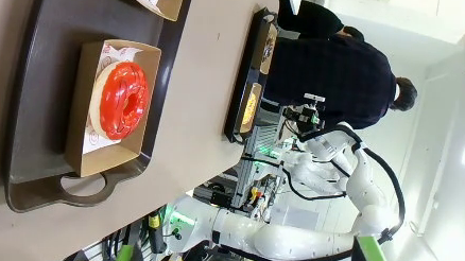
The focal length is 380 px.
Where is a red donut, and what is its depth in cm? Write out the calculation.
Pixel: (120, 97)
Edges: (106, 137), (132, 61)
Size in the image = √((132 - 106)² + (137 - 61)²) = 80 px
Physical size ≈ 8.9 cm
Distance from the camera = focal length × physical size / size in the image = 380 × 8.9 / 80 = 42.3 cm
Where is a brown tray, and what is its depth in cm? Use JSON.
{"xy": [80, 9], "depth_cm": 34.3}
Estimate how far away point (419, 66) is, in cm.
518.0
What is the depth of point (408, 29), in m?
4.56
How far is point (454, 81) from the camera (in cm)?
454.8
